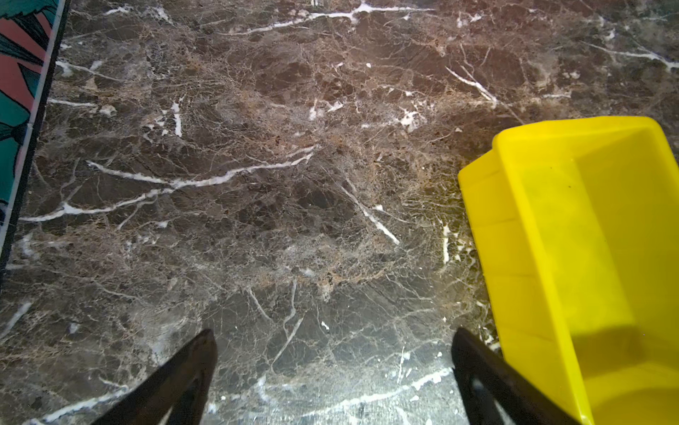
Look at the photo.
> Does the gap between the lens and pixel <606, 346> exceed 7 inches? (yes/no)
Yes.
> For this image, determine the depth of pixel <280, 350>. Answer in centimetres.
21.9 centimetres.
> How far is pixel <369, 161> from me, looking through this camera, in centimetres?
27.1 centimetres.
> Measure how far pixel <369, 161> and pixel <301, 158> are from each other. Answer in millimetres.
77 millimetres.
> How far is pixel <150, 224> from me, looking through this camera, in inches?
9.1 inches.
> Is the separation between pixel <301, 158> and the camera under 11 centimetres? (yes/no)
No.
